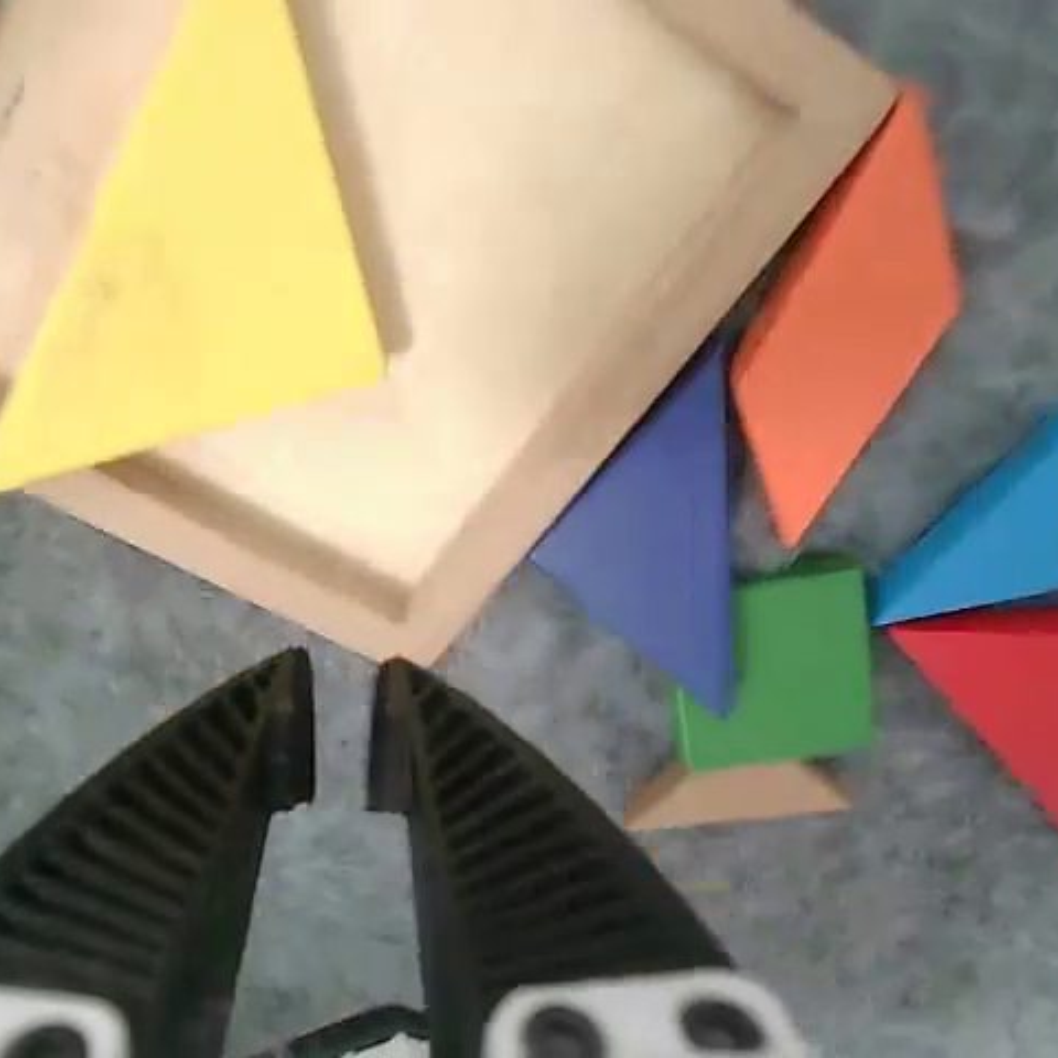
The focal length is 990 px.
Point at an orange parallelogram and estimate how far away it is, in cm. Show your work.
Pixel: (845, 307)
Endpoints: (782, 271), (921, 366)
Apparent size = √((921 - 782)² + (366 - 271)²) = 168 px
Real size ≈ 2.6 cm
Distance = focal length · real size / apparent size = 990 · 2.6 / 168 = 15.3 cm
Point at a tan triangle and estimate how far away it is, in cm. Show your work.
Pixel: (737, 790)
Endpoints: (634, 798), (843, 784)
Apparent size = √((843 - 634)² + (798 - 784)²) = 209 px
Real size ≈ 4.1 cm
Distance = focal length · real size / apparent size = 990 · 4.1 / 209 = 19.4 cm
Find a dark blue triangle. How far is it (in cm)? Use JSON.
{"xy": [668, 530], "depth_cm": 16.6}
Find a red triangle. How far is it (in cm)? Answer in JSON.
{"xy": [1008, 704], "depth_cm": 18.7}
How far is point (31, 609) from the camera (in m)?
0.188
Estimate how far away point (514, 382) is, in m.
0.162
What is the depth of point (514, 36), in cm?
13.7
